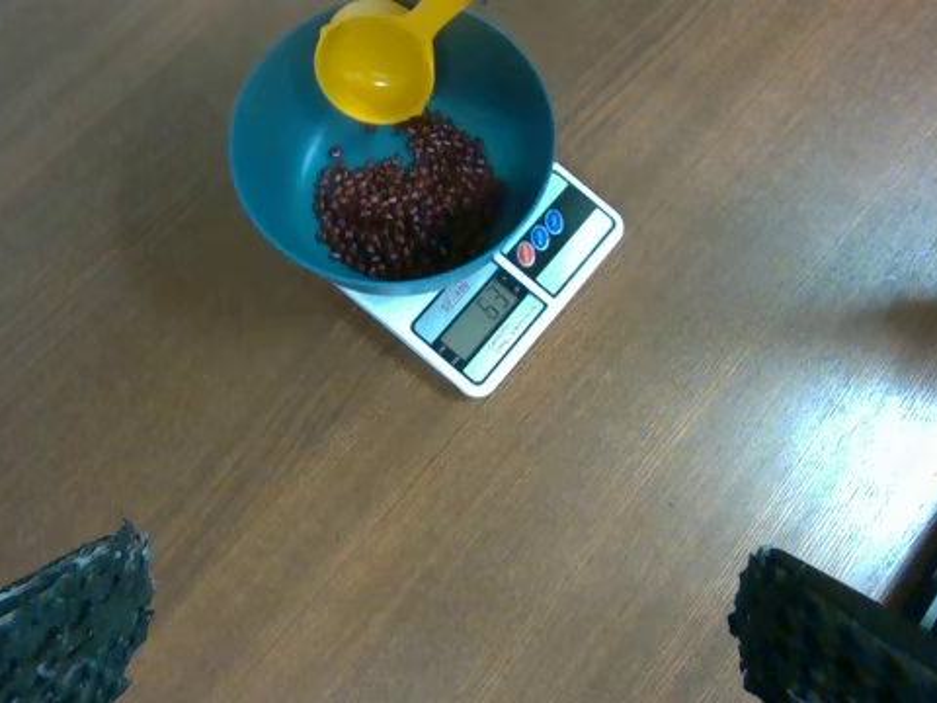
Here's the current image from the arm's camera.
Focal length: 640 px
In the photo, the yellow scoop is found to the left of the gripper.
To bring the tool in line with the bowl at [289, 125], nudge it left.
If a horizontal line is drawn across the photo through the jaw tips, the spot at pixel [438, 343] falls above it.
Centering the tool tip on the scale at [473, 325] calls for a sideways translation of 1.2 centimetres to the right.
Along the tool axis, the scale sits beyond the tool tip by 28.4 centimetres.
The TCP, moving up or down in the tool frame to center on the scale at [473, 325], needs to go 8.3 centimetres down.
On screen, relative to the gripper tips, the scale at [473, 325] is higher.
